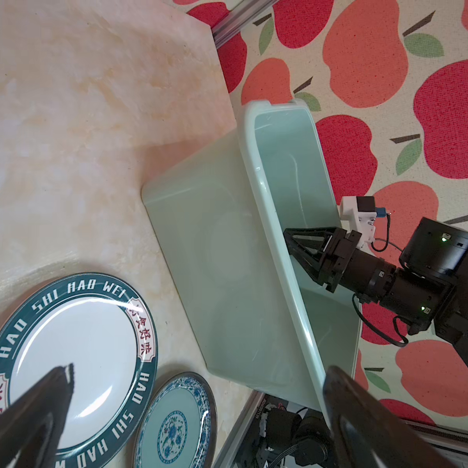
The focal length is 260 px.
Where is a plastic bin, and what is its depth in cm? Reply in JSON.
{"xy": [276, 328], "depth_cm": 29.4}
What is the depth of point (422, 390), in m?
0.62
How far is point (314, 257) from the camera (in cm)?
36.6
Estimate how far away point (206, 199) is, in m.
0.30
